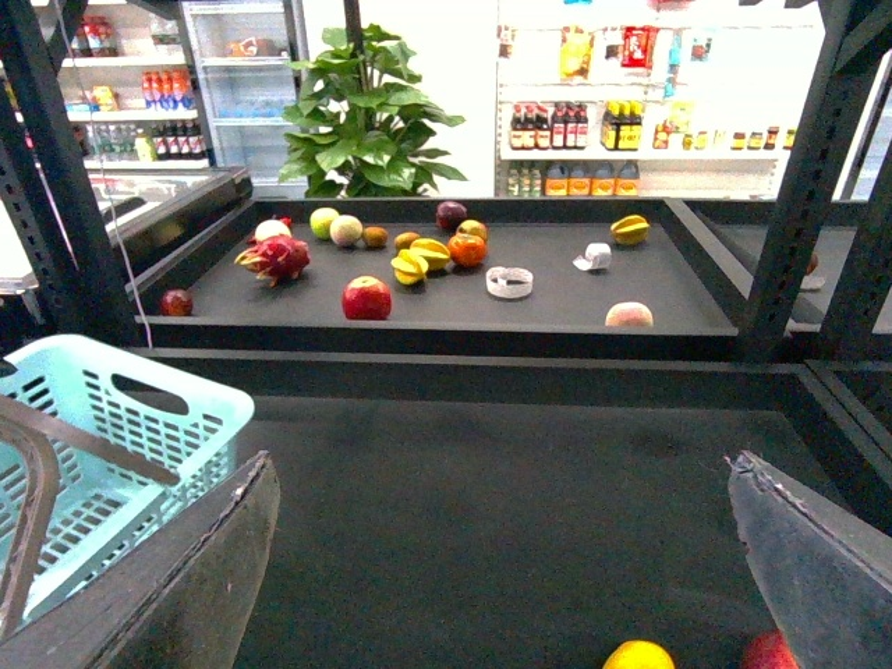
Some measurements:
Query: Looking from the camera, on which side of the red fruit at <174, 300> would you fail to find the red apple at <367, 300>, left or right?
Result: Left.
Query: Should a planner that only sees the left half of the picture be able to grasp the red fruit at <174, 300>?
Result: Yes.
